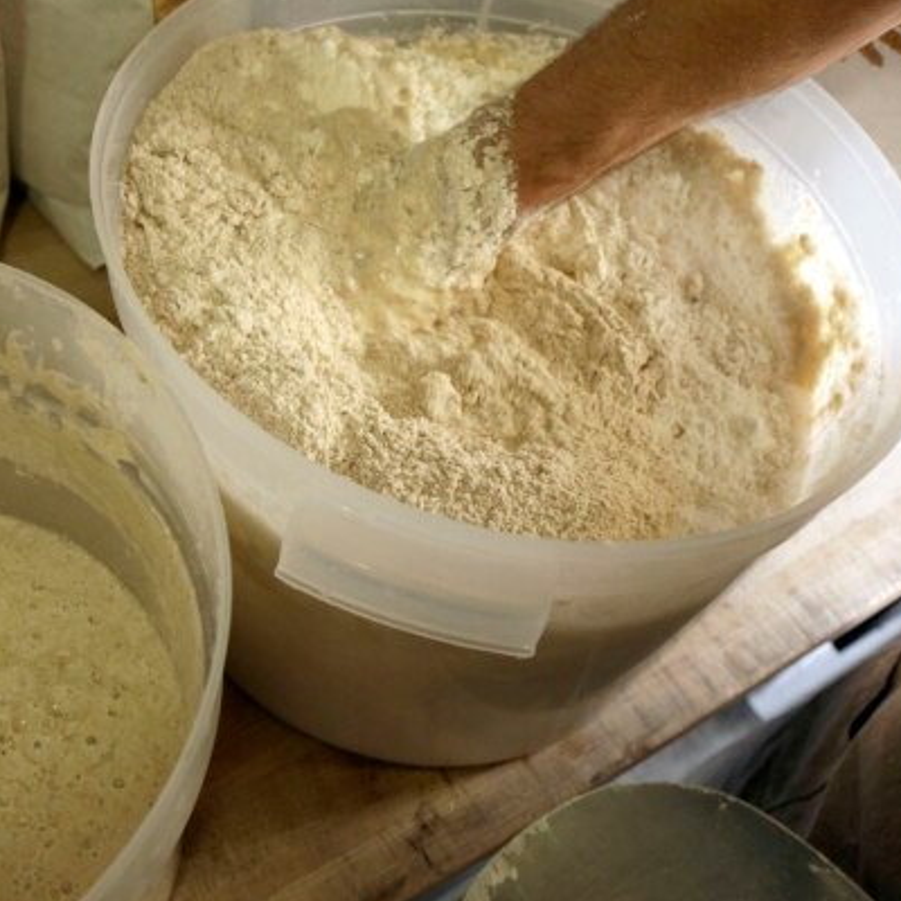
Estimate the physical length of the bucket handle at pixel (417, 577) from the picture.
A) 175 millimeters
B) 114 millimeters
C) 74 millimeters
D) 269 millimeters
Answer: B
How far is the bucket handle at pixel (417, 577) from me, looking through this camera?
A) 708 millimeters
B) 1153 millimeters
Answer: A
